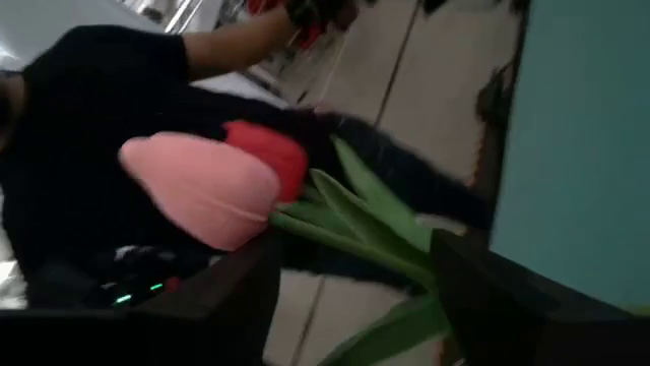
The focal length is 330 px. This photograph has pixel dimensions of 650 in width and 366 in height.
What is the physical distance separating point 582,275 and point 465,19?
2467 millimetres

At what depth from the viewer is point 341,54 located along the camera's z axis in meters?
4.188

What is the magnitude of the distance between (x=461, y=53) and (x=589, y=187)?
2.127m

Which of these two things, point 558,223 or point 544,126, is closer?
point 558,223

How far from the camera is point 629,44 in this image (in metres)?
0.349

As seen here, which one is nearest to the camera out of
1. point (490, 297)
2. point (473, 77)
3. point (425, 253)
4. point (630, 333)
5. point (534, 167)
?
point (630, 333)

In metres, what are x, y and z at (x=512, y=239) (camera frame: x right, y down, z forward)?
(0.201, 0.060, 0.357)

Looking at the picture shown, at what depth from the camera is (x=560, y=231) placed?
0.321m

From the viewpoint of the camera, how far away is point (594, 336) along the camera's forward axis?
0.049 metres

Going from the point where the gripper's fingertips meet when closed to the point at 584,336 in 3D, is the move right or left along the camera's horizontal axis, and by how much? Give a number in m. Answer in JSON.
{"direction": "right", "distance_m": 0.029}

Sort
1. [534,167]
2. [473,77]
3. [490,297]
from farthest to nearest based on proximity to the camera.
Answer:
[473,77] → [534,167] → [490,297]

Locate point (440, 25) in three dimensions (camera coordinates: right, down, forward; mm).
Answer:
(878, -1240, 2563)

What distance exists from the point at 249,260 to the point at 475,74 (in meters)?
2.169

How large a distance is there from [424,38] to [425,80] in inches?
21.56

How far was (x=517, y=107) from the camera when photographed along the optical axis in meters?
0.433

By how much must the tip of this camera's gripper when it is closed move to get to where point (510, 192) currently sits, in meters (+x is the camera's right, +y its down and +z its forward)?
(0.203, -0.009, 0.275)

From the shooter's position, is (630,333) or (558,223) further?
(558,223)

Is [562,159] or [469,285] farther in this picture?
[562,159]

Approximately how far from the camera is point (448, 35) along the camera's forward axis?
2.396 m

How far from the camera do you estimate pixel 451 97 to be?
203.4 centimetres

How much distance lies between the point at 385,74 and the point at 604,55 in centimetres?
272.6

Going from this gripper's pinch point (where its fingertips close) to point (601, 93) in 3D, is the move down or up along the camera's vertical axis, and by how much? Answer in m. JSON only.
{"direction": "up", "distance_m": 0.116}

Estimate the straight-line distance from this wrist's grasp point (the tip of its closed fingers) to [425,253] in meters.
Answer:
0.034

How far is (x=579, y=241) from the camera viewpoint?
0.994 feet

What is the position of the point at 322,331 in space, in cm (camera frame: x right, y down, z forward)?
(-3.8, 101.3, 226.4)

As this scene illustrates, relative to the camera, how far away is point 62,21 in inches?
94.17

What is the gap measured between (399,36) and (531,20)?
2852 mm
